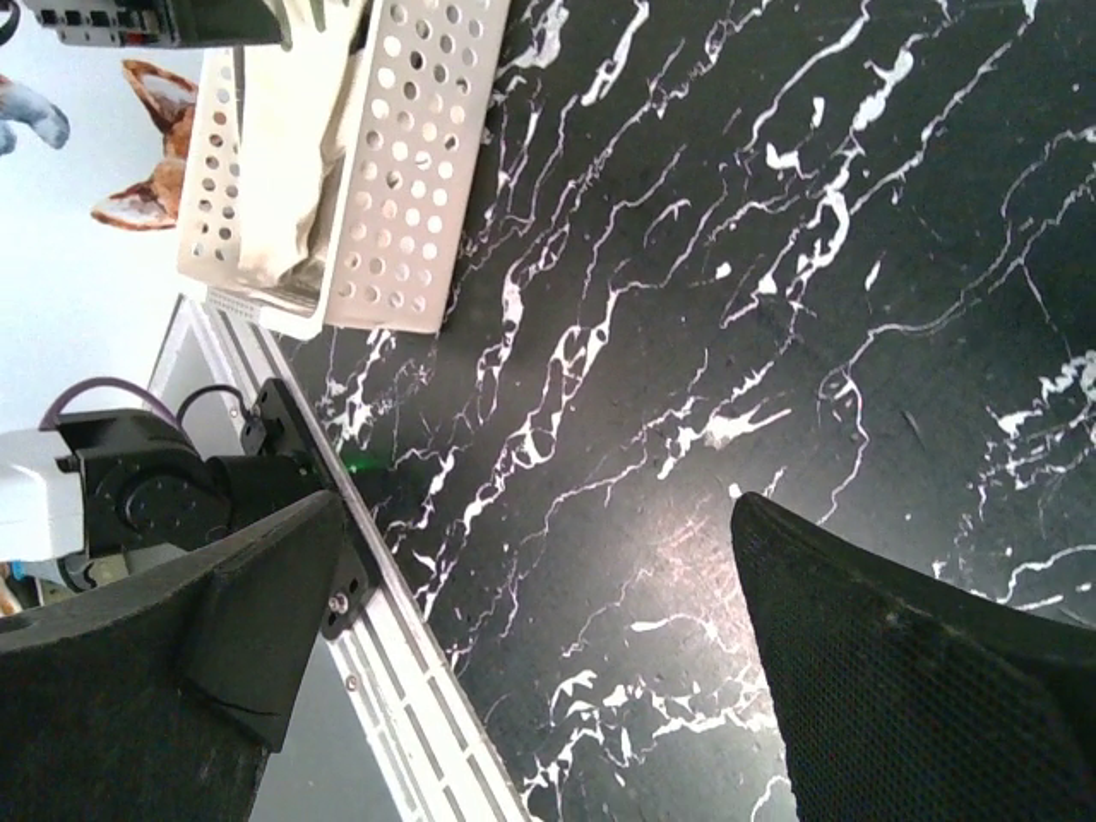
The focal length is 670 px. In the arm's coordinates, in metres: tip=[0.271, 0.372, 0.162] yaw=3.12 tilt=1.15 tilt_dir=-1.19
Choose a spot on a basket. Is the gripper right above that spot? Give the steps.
Basket: pixel (403, 170)
Going straight down, the gripper lands at: (790, 508)
Offset right in the image ≈ -0.170 m
Offset up in the image ≈ 0.172 m
Image right, in the arm's axes = (cos(yaw), sin(yaw)) = (cos(3.12), sin(3.12)) = (-1.000, 0.022)
Image up, in the arm's axes = (-sin(yaw), cos(yaw)) = (-0.022, -1.000)
Move = offset right · image right + offset up · image up = -0.170 · (-1.000, 0.022) + 0.172 · (-0.022, -1.000) = (0.166, -0.176) m
New position = tip + move = (0.271, 0.372) + (0.166, -0.176) = (0.437, 0.196) m
Distance to move = √(0.166² + (-0.176)²) = 0.242 m
Lined up (within 0.02 m)? 0.242 ≥ 0.02, so no
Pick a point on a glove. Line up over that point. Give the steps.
Glove: pixel (309, 154)
Going straight down, the gripper lands at: (790, 508)
Offset right in the image ≈ -0.242 m
Offset up in the image ≈ 0.202 m
Image right, in the arm's axes = (cos(yaw), sin(yaw)) = (cos(3.12), sin(3.12)) = (-1.000, 0.022)
Image up, in the arm's axes = (-sin(yaw), cos(yaw)) = (-0.022, -1.000)
Move = offset right · image right + offset up · image up = -0.242 · (-1.000, 0.022) + 0.202 · (-0.022, -1.000) = (0.238, -0.207) m
New position = tip + move = (0.271, 0.372) + (0.238, -0.207) = (0.509, 0.165) m
Distance to move = √(0.238² + (-0.207)²) = 0.315 m
Lined up before moving (within 0.02 m)? 0.315 ≥ 0.02, so no
